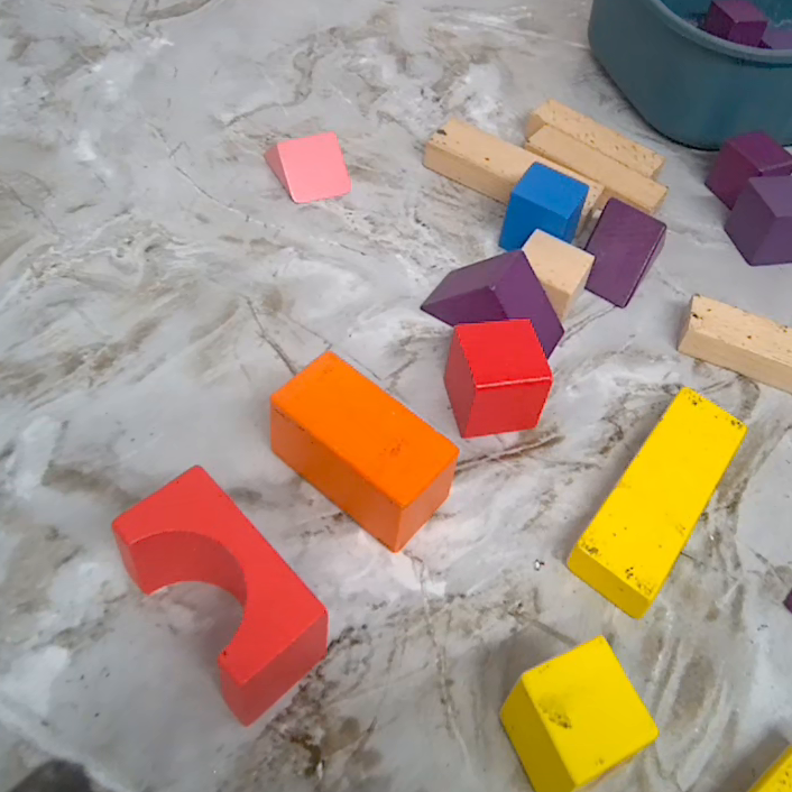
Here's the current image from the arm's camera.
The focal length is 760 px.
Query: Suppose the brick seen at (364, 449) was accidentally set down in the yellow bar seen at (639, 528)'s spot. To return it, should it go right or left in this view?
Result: left
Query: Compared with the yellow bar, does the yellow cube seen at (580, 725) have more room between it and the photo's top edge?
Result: yes
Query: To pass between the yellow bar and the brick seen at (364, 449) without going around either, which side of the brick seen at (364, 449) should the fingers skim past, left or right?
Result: right
